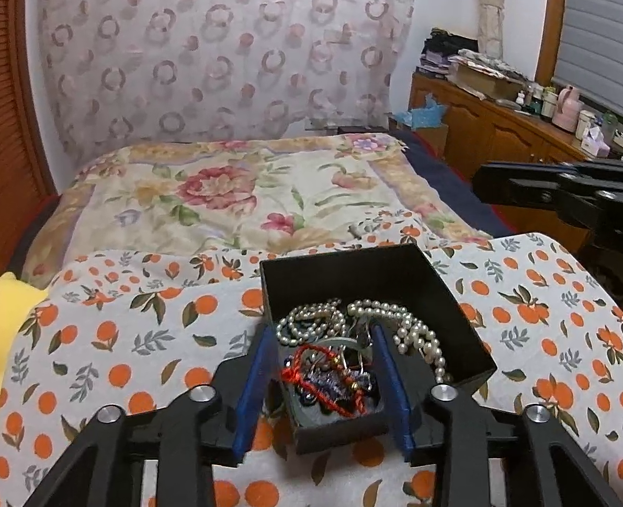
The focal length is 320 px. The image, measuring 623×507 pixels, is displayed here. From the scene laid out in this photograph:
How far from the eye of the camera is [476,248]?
0.350m

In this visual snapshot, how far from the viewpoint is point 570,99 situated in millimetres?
1066

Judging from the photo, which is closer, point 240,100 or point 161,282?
point 161,282

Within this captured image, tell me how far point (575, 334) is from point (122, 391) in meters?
0.426

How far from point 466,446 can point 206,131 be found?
203.0cm

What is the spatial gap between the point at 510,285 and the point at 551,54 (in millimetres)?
1890

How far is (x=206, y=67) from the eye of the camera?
1.558m

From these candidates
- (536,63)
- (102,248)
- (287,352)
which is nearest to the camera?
(287,352)

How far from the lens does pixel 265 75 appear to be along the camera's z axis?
1689 mm

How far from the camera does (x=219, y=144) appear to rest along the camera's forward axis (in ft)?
4.007

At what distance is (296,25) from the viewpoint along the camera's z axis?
5.032 feet

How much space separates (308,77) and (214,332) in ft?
6.204

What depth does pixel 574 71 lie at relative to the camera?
1129mm

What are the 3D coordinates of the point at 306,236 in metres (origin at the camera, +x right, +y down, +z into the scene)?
(-0.013, -0.042, 0.791)

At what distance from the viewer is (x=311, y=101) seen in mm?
1870

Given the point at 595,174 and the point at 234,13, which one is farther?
the point at 234,13

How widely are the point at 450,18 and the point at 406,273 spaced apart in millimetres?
2309

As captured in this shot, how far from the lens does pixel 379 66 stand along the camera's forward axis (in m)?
1.780

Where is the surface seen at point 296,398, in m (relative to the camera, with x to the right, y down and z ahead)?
(-0.010, 0.097, 0.202)

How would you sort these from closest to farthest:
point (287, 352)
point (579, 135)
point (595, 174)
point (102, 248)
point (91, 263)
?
point (595, 174), point (287, 352), point (91, 263), point (102, 248), point (579, 135)

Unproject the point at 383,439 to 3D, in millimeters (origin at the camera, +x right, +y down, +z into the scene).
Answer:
(47, 125, 186)

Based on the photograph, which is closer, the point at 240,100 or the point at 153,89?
the point at 153,89

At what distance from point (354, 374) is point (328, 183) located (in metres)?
0.891
